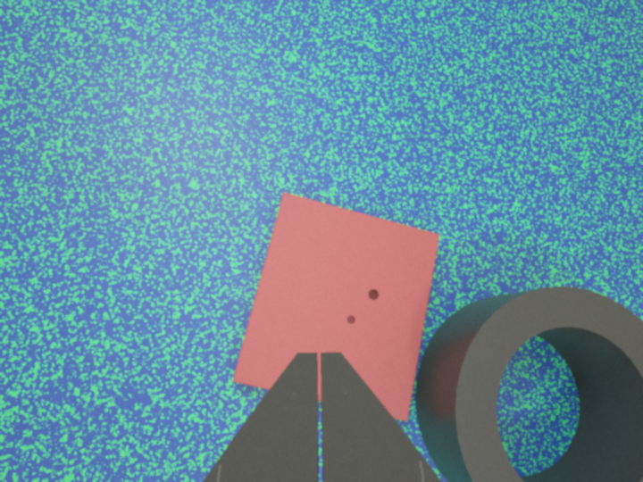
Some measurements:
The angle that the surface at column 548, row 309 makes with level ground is 0°.
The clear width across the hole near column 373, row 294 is 6 mm.
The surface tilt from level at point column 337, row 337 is 0°.
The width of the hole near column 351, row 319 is 4 mm.
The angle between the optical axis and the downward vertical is 15°.
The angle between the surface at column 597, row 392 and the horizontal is 90°.
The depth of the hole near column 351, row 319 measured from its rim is 3 mm.
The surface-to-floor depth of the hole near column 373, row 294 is 7 mm.
